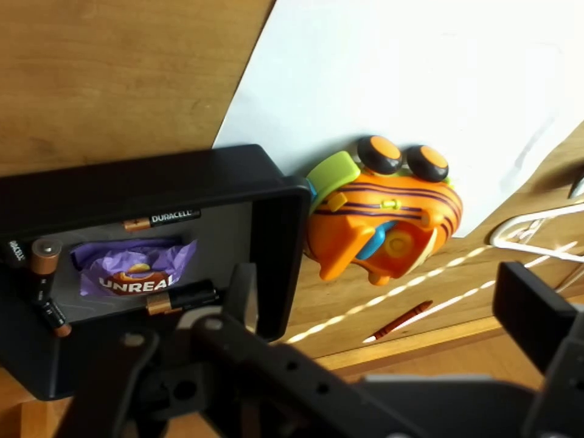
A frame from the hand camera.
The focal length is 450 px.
Tell me the distance from the viewpoint to the purple packet at column 137, row 267. (in cm)
26.7 cm
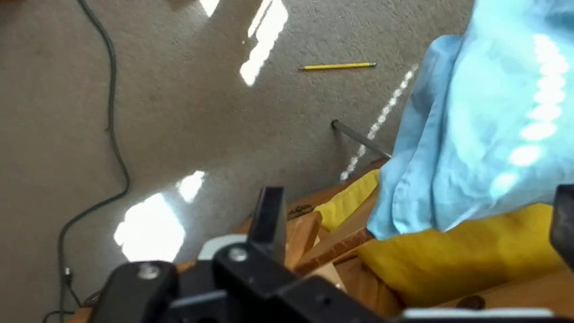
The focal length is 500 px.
Tell me the distance from the viewpoint to the yellow pencil at column 337, row 66. (in cm)
107.2 cm
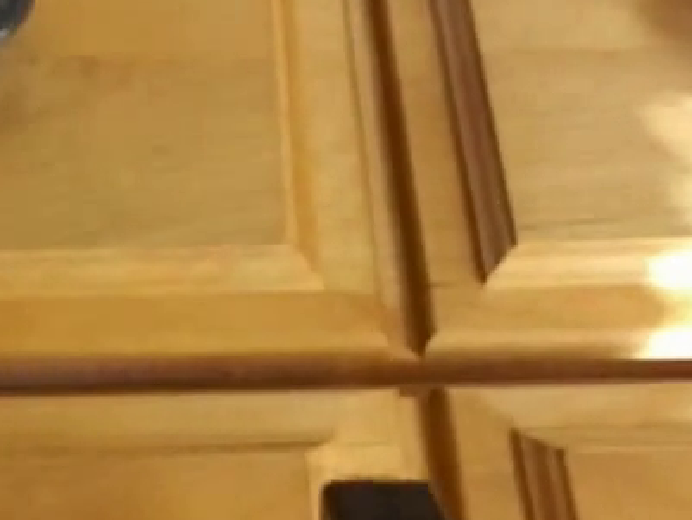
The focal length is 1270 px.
Tell me the distance from the viewpoint to point column 380, row 431. (in cm)
23.1 cm
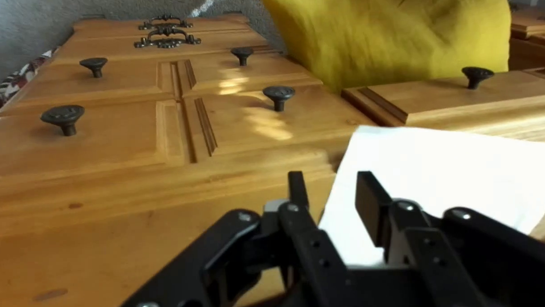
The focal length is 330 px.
Tell me the distance from the viewpoint to the white paper at column 446, row 173. (in cm)
26.3 cm
